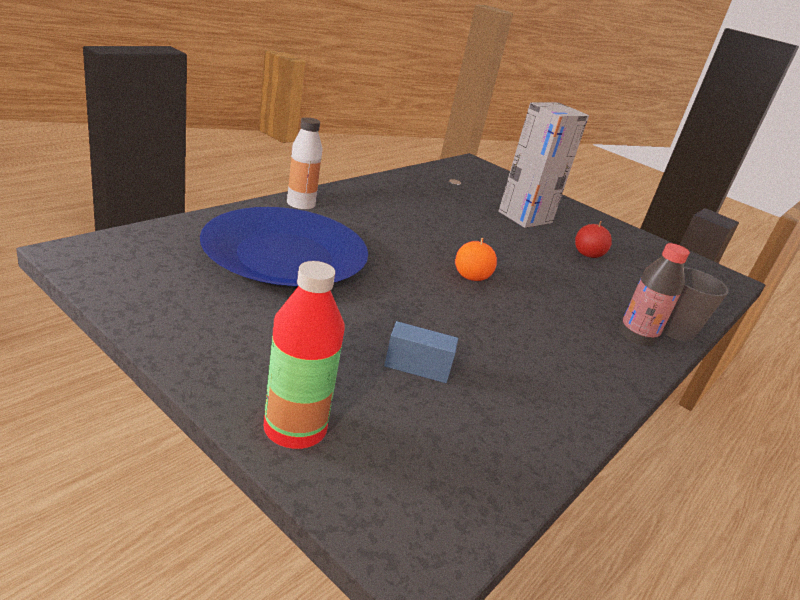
Which is closer to the camera if you compare the block at (421, 352) and the box at (542, 163)?
Answer: block
Determine the distance from the bottle at (305, 165) to the plate at (281, 244). In millimeters, please. Leave out the unit.
Answer: 160
Report the point-to-point distance between the block at (421, 352) and the box at (542, 163). In millimeters, please. Leave out the unit.
Answer: 537
In this image, is the box at (542, 163) narrower than 50 mm?
Answer: No
Roughly how long would you say the box at (542, 163) is? In millimeters, please. Leave out the unit.
Answer: 217
The block at (421, 352): how wide? In millimeters, please. Leave out the unit.
Answer: 72
